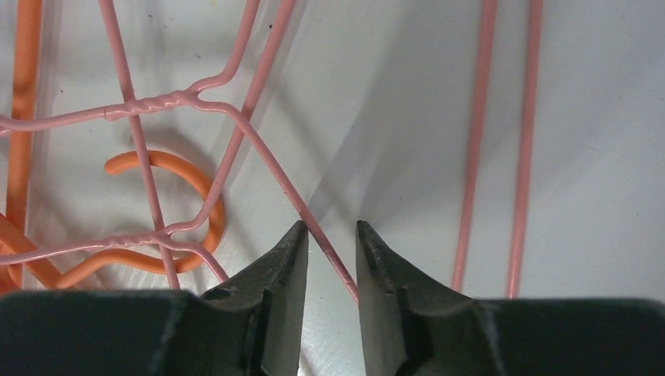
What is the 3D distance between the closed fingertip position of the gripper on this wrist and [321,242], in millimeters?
9

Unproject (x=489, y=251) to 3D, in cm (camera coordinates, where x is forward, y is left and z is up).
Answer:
(14.9, -6.8, -2.8)

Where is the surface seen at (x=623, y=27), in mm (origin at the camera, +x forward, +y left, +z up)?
(119, -103, 57)

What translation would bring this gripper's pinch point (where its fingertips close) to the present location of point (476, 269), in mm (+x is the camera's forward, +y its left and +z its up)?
(3, -65, -20)

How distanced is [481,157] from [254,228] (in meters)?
0.103

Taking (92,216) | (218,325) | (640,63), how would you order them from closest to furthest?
(218,325)
(640,63)
(92,216)

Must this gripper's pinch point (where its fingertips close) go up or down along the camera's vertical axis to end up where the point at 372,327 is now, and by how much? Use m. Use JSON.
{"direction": "down", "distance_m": 0.018}

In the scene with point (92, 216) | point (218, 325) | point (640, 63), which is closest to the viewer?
point (218, 325)

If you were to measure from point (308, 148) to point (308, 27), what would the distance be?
47 millimetres

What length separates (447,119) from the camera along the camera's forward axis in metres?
0.134

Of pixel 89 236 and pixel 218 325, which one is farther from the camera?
pixel 89 236

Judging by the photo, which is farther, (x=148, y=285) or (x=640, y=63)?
(x=148, y=285)

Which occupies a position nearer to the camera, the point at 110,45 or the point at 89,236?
the point at 110,45

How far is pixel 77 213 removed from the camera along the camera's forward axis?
15.9 cm

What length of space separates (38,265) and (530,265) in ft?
0.729

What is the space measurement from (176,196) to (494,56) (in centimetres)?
14.4

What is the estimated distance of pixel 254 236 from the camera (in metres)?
0.156

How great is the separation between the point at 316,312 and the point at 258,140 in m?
0.087

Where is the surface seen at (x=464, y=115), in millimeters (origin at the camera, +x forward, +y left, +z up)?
(133, -51, 29)

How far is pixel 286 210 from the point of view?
0.494 feet

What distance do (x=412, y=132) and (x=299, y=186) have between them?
5.2 centimetres

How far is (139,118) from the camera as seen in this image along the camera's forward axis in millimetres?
143

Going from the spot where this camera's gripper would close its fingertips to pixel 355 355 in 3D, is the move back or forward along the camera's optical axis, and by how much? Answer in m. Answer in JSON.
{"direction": "forward", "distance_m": 0.023}

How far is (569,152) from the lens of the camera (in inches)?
5.27

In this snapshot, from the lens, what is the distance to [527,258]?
0.489 ft

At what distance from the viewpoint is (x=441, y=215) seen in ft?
0.478

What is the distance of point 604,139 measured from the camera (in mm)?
131
